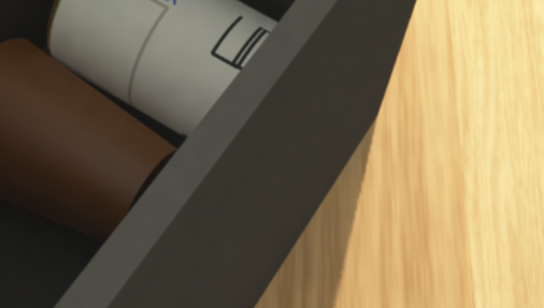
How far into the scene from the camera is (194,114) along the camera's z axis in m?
0.456

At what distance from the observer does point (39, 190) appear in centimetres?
44.9

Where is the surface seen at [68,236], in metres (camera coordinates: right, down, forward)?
(-0.106, 0.043, 0.496)

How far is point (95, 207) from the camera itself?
44.4 cm

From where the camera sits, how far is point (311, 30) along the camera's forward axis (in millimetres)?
304

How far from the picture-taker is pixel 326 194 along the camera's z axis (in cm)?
52.6

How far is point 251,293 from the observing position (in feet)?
1.491

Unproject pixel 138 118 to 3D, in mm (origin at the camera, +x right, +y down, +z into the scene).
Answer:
(-76, -20, 540)

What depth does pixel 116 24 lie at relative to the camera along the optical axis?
1.497ft

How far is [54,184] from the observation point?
0.445 meters

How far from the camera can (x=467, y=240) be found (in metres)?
0.522
